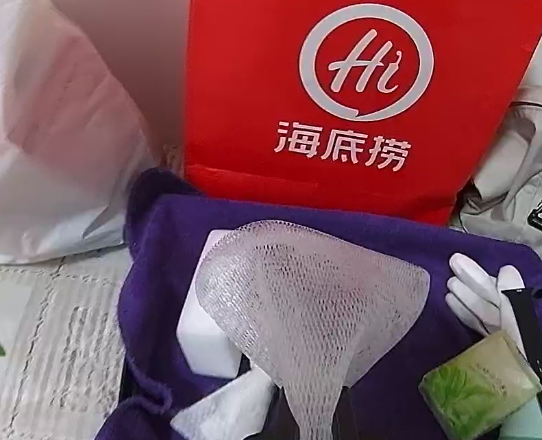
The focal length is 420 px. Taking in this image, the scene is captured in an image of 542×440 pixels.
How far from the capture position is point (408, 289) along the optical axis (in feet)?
0.450

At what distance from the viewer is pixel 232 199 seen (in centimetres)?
33.1

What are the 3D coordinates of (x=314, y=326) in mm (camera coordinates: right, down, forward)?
(12, 28, 109)

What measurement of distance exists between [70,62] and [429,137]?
0.240 m

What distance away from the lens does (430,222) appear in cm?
34.3

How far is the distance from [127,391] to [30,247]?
0.128 m

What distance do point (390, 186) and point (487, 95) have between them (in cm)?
10.4

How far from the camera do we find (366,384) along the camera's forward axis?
25.7cm

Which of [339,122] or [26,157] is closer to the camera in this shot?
[26,157]

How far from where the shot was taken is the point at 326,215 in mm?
320

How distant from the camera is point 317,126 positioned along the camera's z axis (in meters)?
0.283

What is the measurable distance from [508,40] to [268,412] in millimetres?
282

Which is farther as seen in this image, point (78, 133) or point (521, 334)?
point (521, 334)

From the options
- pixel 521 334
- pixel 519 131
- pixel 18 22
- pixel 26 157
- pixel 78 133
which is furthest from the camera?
pixel 519 131

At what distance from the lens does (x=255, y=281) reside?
0.386 feet

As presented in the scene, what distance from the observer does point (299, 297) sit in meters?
0.115

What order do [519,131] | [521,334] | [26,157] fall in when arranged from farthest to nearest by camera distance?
[519,131], [521,334], [26,157]

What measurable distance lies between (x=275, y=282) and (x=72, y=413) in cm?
18.5

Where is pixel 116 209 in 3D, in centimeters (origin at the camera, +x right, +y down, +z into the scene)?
(-11.2, -1.1, 29.2)

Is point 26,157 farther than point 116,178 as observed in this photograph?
No

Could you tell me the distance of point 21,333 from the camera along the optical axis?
0.247 metres

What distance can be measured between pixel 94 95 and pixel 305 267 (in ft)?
0.632

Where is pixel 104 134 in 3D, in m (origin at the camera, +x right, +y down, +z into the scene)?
(-0.108, -0.059, 0.257)
